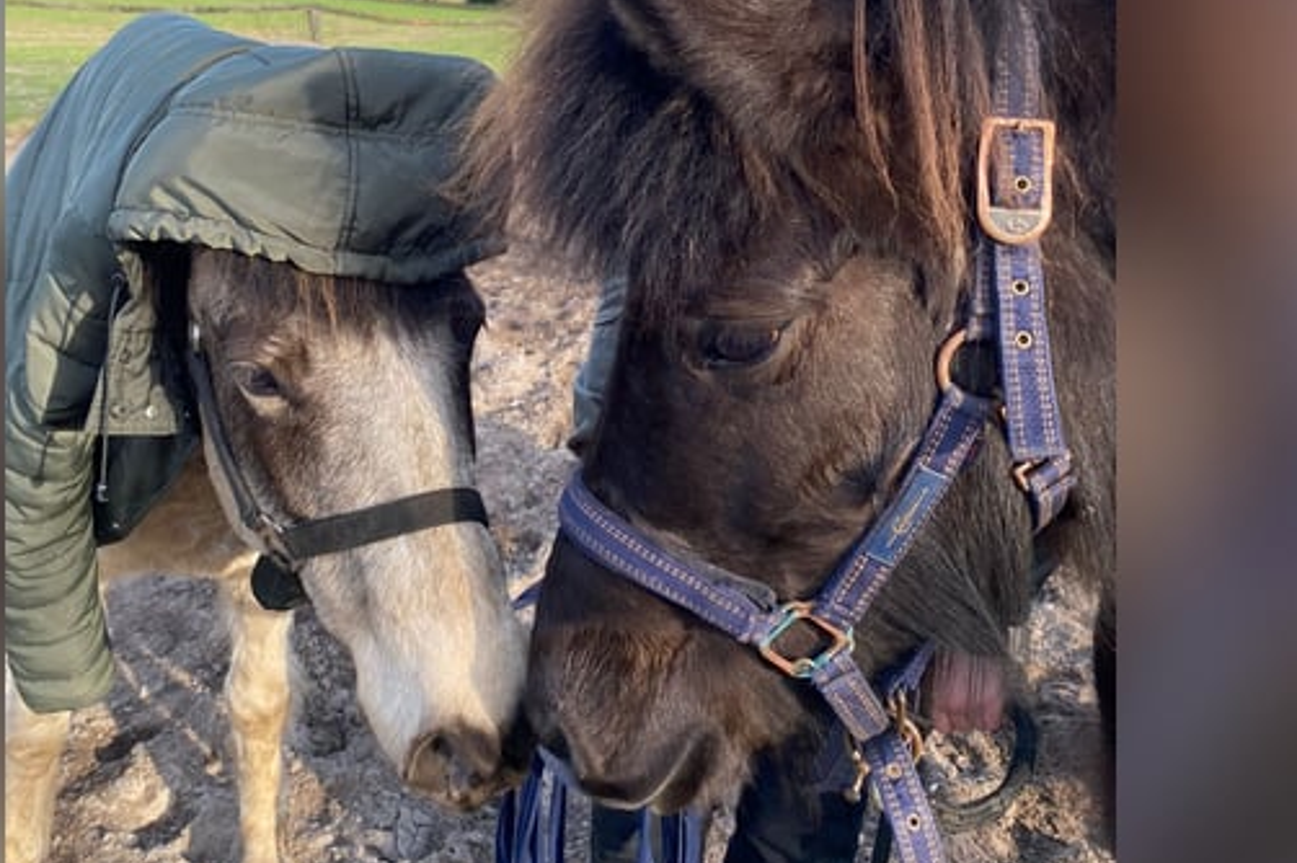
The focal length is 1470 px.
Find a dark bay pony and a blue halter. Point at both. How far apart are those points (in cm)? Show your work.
Dark bay pony: pixel (809, 270), depth ~ 72.8 cm
Blue halter: pixel (918, 487), depth ~ 74.4 cm
Difference across the image ~ 12.4 cm
Depth difference = 74.4 - 72.8 = 1.6 cm
Straight-line distance = sqrt(difference across the image**2 + depth difference**2) = sqrt(12.4**2 + 1.6**2) = 12.5 cm
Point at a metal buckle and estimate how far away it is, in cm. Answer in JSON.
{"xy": [985, 187], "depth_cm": 70.2}
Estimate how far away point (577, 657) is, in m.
0.864
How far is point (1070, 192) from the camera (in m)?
0.722
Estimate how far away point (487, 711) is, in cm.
92.3
